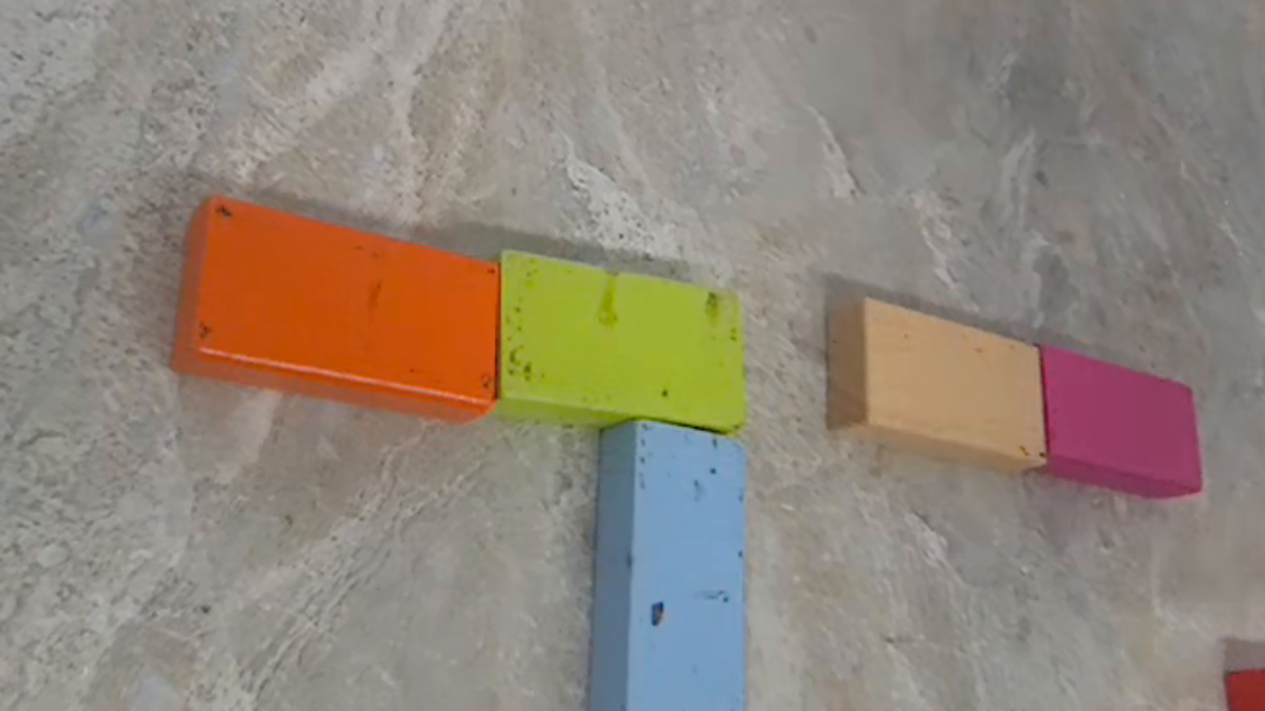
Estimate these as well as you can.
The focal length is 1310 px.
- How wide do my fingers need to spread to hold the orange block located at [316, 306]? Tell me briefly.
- The width of the orange block located at [316, 306] is 3.0 cm.
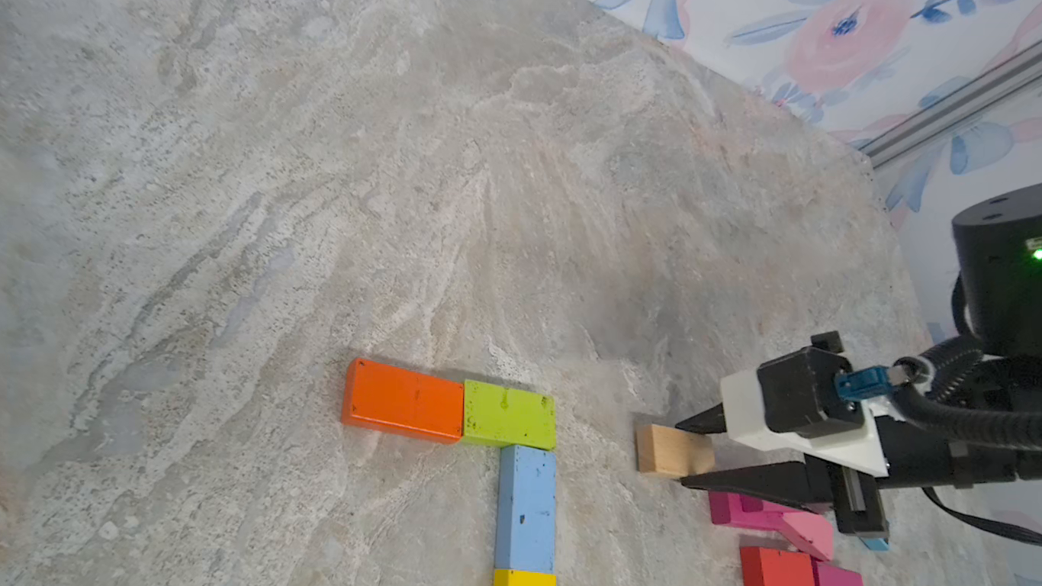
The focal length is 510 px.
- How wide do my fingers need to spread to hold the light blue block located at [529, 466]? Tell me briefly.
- The width of the light blue block located at [529, 466] is 3.1 cm.
